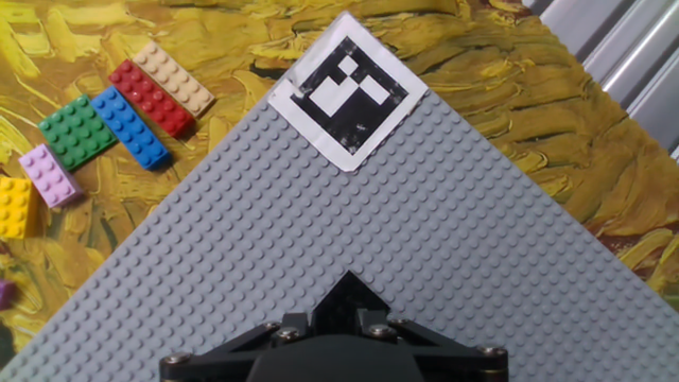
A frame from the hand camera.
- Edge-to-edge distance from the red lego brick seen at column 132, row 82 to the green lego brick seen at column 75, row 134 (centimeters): 1.7
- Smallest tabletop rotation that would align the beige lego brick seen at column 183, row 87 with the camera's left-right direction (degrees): 42
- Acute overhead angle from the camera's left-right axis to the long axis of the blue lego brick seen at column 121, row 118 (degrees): 50
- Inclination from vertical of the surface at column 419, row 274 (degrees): 89
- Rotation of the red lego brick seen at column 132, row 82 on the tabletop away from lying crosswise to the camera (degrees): 43
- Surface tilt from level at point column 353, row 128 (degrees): 0
